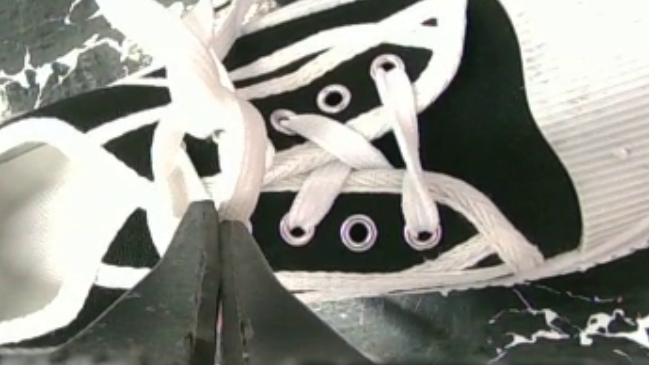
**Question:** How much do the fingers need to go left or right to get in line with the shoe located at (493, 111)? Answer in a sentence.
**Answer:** Seen from the wrist camera, the shoe is offset from the fingertips by 6.7 cm right.

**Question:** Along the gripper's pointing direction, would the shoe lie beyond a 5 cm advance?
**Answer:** Nope.

